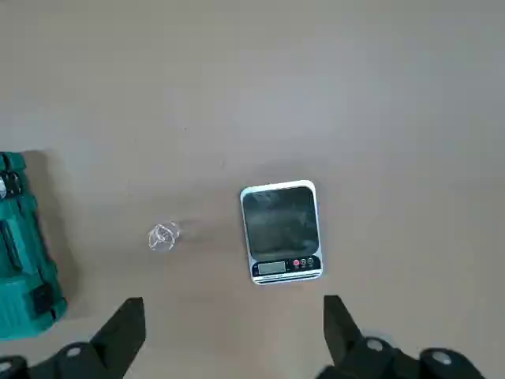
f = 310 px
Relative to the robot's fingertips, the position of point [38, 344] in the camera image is lower.
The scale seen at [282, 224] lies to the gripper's right.
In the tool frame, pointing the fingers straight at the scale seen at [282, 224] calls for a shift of 6.2 cm to the right and 6.2 cm down.
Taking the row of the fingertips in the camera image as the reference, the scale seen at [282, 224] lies above it.
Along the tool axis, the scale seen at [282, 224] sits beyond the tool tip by 43.6 cm.
